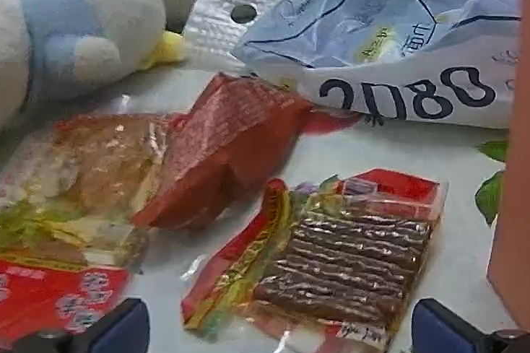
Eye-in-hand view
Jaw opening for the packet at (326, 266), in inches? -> 3.2 inches
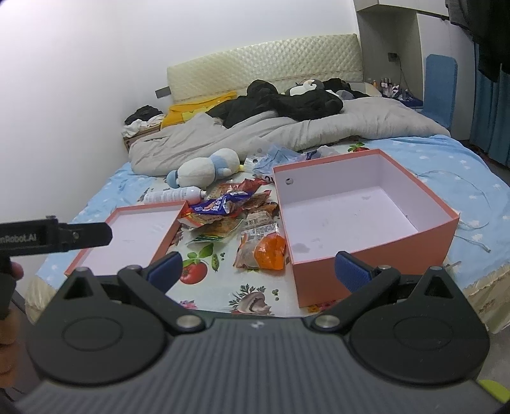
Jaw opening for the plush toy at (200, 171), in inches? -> 4.0 inches
